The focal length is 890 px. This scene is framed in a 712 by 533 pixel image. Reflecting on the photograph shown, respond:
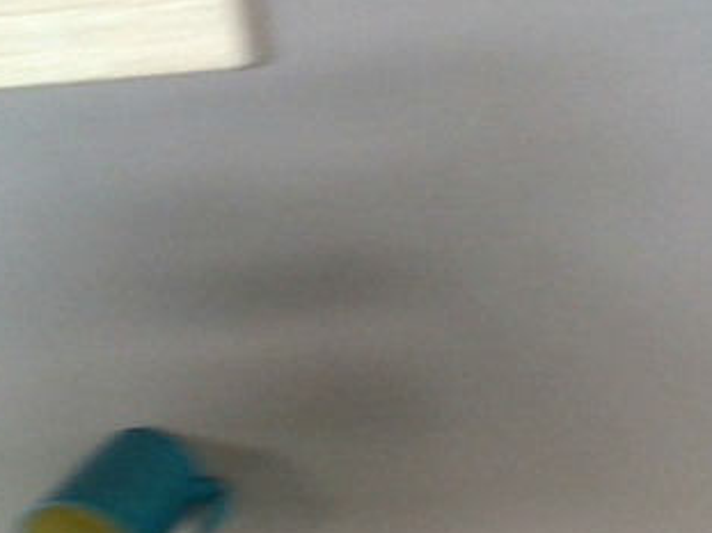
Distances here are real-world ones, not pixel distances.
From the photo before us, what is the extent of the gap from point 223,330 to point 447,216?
0.173m

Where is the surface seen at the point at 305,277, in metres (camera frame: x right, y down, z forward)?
(-0.030, 0.008, 0.567)

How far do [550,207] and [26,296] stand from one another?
361 mm

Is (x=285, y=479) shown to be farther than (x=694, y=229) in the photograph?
Yes

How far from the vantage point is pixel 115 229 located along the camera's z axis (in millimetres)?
594

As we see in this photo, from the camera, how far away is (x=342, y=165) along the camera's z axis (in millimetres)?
537

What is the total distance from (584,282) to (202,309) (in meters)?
0.249

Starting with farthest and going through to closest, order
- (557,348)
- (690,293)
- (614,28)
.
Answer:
(557,348)
(690,293)
(614,28)

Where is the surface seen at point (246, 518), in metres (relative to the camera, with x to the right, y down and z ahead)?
(-0.077, 0.181, 0.644)

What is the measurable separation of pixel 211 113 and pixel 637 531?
0.380m

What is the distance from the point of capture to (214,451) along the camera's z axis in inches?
24.90

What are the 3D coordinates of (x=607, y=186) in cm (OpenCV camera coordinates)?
(14.4, -4.6, 49.5)

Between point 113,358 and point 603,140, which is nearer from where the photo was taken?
point 603,140

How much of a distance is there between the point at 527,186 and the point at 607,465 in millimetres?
190

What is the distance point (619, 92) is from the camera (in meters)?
0.477

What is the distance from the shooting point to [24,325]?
64.1 cm

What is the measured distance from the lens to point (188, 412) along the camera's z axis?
2.058 ft

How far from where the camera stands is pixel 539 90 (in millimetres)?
489

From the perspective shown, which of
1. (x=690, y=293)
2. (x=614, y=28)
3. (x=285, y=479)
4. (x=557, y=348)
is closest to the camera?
(x=614, y=28)

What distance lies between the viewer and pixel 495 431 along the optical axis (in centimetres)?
56.5

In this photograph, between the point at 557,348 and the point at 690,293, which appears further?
the point at 557,348

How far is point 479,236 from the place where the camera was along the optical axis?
0.526m

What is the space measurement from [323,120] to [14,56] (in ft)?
0.622
